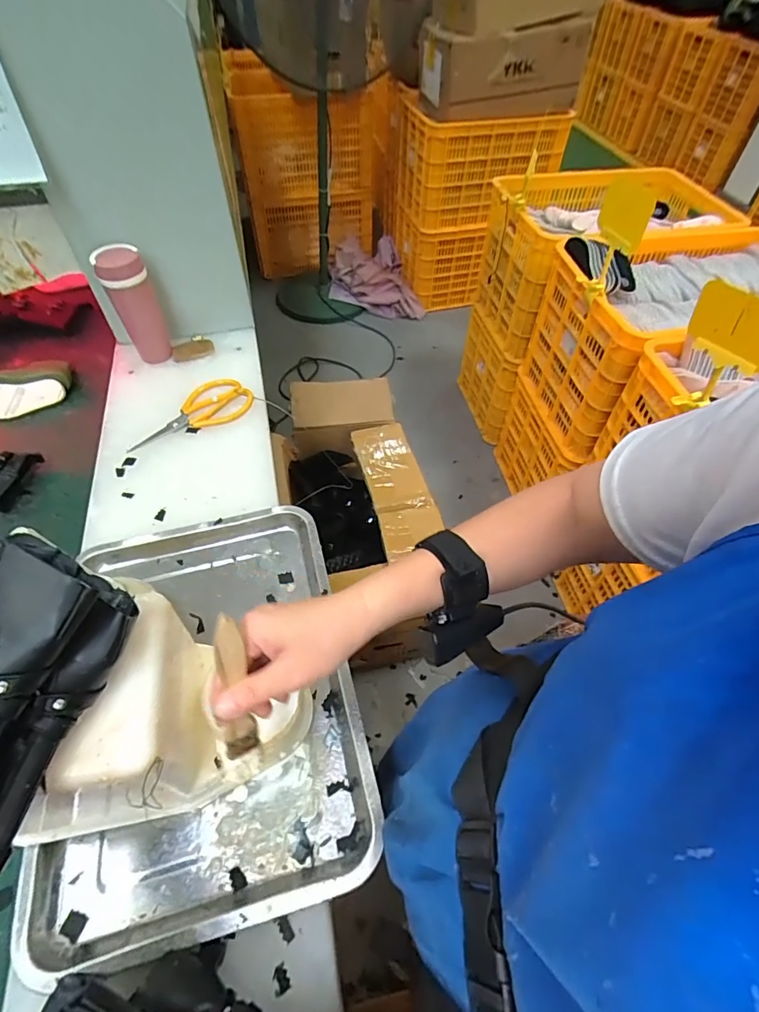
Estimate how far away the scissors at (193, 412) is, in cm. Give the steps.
Edge pixels: (130, 448), (249, 410)
Actual size parallel to the image plane ≈ 19.0 cm
Apparent size = sqrt((249 - 130)^2 + (448 - 410)^2) = 125 px
Focal length ≈ 470 px
Distance = focal length * actual size / apparent size = 470 * 19.0 / 125 = 71.4 cm
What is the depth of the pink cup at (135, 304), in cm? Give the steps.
Edge pixels: (107, 245), (163, 363)
Actual size parallel to the image plane ≈ 20.7 cm
Apparent size = sqrt((163 - 107)^2 + (363 - 245)^2) = 131 px
Distance = focal length * actual size / apparent size = 470 * 20.7 / 131 = 74.3 cm
